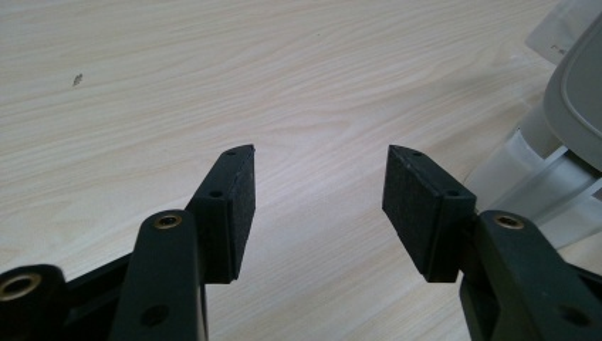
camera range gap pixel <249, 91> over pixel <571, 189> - 0.132 meters
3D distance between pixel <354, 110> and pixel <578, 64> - 0.162 meters
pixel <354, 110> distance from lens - 0.271 meters
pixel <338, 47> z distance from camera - 0.324 meters
